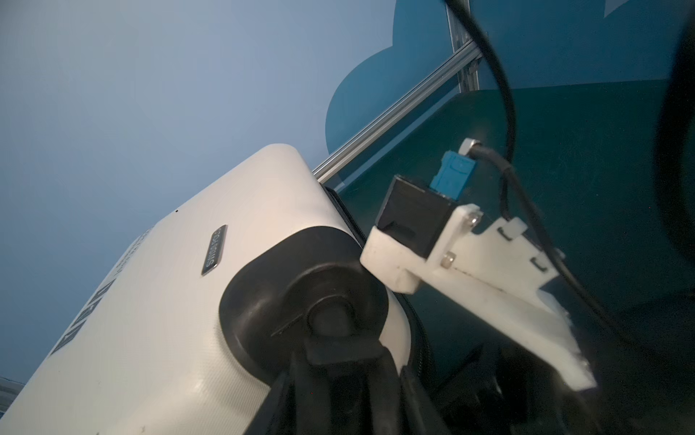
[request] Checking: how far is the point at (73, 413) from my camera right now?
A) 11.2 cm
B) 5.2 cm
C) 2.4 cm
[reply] A
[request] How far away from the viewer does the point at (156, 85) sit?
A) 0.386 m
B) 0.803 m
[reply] A
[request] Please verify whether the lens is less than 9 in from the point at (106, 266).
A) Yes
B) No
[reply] B
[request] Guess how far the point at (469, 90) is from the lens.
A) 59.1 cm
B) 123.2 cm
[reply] A
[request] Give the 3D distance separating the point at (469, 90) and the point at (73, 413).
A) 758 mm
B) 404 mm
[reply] A
